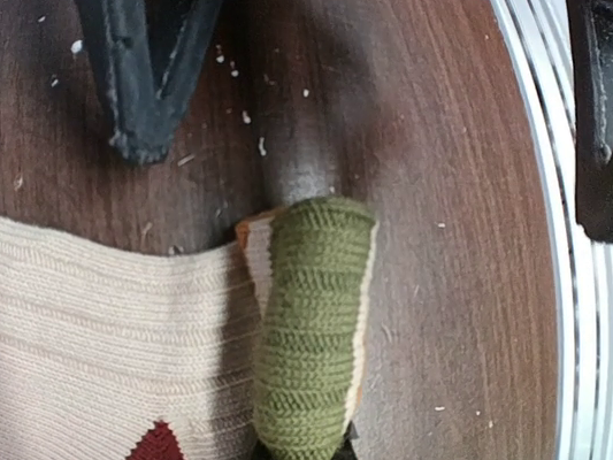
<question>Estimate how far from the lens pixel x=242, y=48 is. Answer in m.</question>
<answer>0.106 m.</answer>
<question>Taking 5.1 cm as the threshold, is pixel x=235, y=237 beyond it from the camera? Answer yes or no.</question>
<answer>Yes.</answer>
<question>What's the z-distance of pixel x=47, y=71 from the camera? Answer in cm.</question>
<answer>8.2 cm.</answer>
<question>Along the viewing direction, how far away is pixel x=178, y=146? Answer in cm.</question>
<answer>9.5 cm.</answer>
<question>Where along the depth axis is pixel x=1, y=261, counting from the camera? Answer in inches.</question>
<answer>2.9 in.</answer>
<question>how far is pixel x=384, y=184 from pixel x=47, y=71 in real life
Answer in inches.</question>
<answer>4.1 in.</answer>
